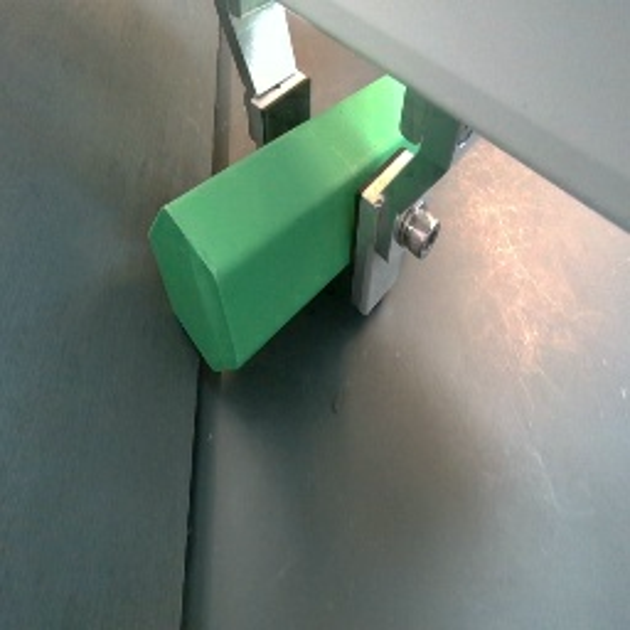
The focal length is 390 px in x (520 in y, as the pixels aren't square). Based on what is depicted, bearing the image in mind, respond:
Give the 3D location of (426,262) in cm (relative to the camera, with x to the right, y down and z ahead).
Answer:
(4.8, -1.6, 15.6)

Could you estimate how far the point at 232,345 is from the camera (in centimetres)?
11.5

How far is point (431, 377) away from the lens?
5.25 inches

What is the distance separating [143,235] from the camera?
126 mm

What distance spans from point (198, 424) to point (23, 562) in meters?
0.054

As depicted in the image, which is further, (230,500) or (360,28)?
(230,500)

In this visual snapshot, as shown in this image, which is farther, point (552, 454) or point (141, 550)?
point (552, 454)

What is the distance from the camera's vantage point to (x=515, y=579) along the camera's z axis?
0.106 meters

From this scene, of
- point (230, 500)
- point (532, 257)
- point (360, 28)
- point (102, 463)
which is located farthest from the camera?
point (532, 257)

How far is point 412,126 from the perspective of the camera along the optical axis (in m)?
0.116

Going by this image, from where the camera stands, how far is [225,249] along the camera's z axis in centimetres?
10.5

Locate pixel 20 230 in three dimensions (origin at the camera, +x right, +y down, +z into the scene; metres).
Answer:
(-0.074, -0.016, 0.098)

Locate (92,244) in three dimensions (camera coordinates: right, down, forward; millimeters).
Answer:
(-63, -15, 112)

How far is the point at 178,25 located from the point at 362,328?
0.472 feet

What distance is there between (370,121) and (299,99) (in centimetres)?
3.3

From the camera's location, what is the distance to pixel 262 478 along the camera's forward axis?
119 mm

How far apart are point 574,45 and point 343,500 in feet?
0.321

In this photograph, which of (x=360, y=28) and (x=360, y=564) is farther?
(x=360, y=564)

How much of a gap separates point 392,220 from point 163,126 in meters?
0.095

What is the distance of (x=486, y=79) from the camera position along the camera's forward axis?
0.062m

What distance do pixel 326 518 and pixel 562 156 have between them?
0.297 feet

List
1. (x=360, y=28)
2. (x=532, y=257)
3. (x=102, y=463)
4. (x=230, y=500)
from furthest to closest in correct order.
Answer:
1. (x=532, y=257)
2. (x=230, y=500)
3. (x=102, y=463)
4. (x=360, y=28)

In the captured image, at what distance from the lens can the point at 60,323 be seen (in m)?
0.098
